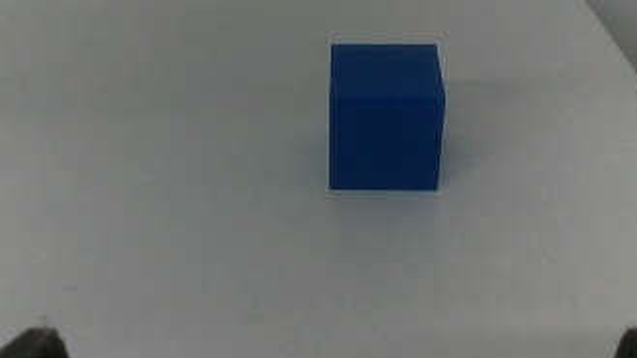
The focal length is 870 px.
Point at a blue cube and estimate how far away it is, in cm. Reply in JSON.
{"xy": [386, 86], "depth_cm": 37.2}
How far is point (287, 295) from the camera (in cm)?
34.0
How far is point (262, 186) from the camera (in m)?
0.399
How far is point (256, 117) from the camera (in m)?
0.450
